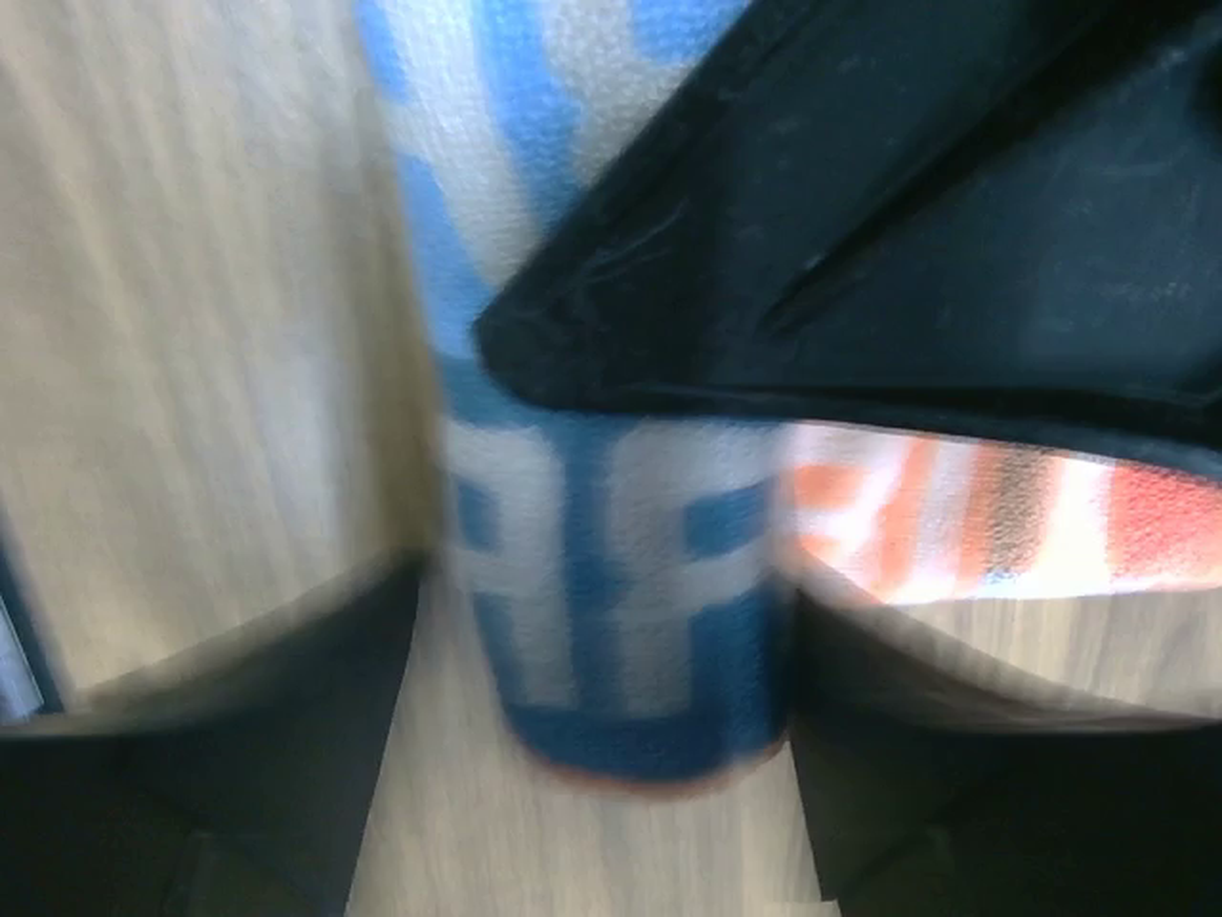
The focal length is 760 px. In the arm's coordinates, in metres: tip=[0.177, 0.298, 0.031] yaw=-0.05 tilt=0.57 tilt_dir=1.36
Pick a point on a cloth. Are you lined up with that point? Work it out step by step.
Cloth: at (613, 549)
Where the gripper would land: (588, 561)
Error right in the image: about 0.002 m
Error up in the image: about 0.021 m
Image right, in the arm's axes = (cos(yaw), sin(yaw)) = (cos(-0.05), sin(-0.05)) = (0.999, -0.050)
Image up, in the arm's axes = (-sin(yaw), cos(yaw)) = (0.050, 0.999)
Move = error right * image right + error up * image up = 0.002 * (0.999, -0.050) + 0.021 * (0.050, 0.999) = (0.003, 0.021) m
Goal = tip + move = (0.177, 0.298) + (0.003, 0.021) = (0.180, 0.319) m
Length of the move = sqrt(0.003^2 + 0.021^2) = 0.021 m
Lined up (within 0.02 m)? 0.021 >= 0.02, so no
